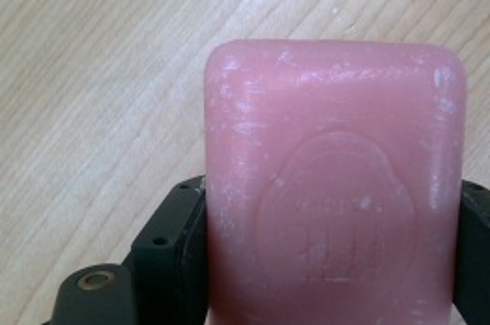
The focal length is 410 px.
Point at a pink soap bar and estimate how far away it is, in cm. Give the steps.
Location: (335, 114)
Opposite edges: (208, 221), (455, 221)
Apparent size = 455 − 208 = 247 px
True size ≈ 4.8 cm
Distance from the camera = focal length × true size ÷ apparent size = 410 × 4.8 ÷ 247 = 8.0 cm
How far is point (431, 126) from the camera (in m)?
0.074
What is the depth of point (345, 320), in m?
0.080
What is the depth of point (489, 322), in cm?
7.3
